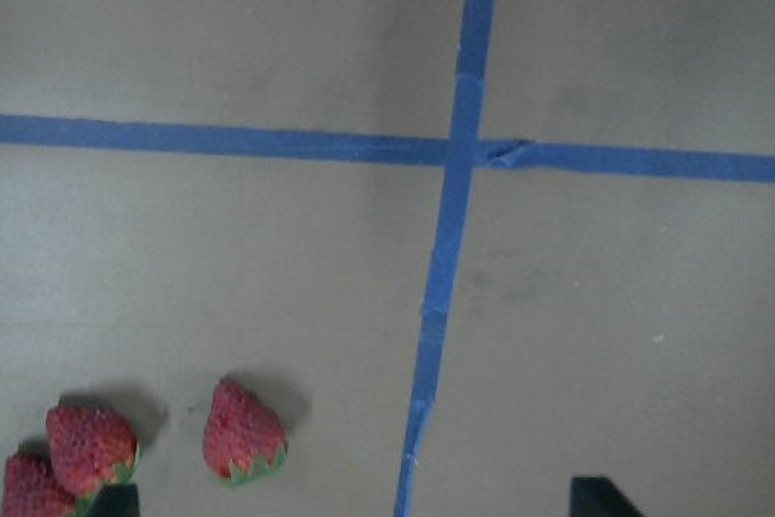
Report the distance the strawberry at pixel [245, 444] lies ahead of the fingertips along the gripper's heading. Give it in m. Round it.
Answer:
Roughly 0.09 metres
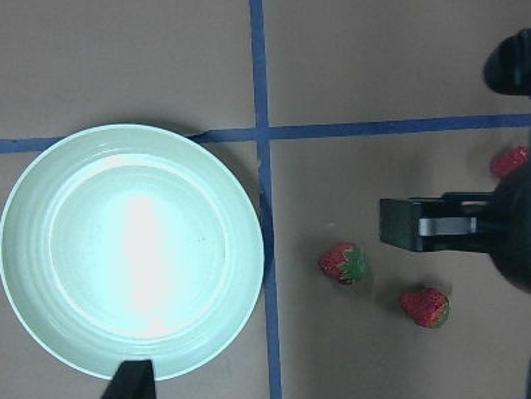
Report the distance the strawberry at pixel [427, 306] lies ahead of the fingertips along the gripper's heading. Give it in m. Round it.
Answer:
Roughly 0.31 metres
